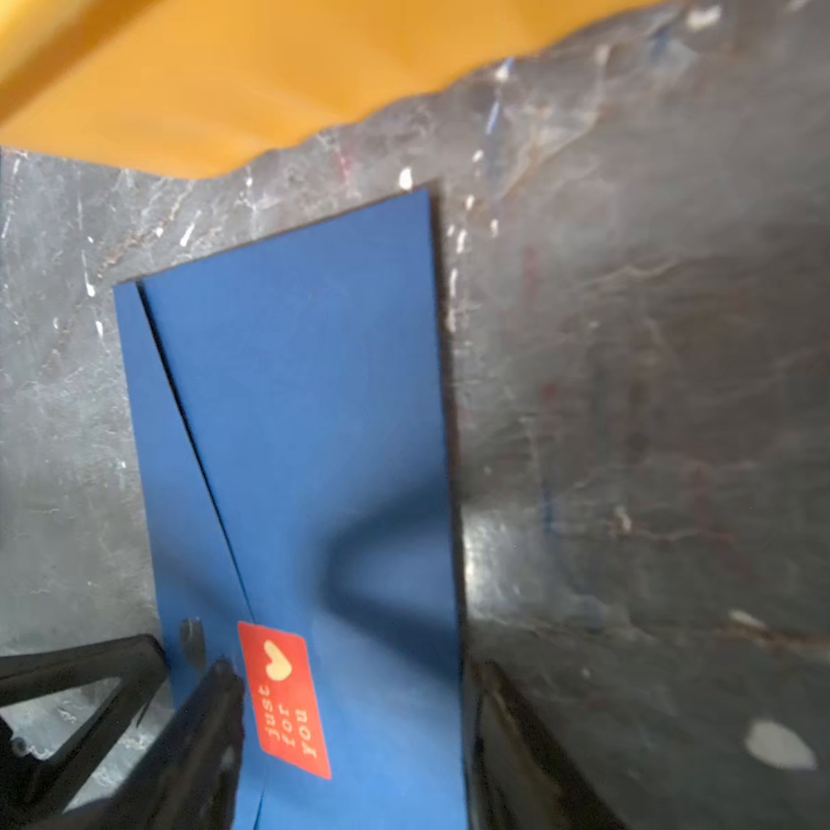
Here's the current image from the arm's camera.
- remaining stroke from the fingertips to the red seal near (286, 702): 1.9 cm
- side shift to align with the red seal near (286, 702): left: 2.1 cm
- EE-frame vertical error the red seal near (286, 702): down: 3.6 cm
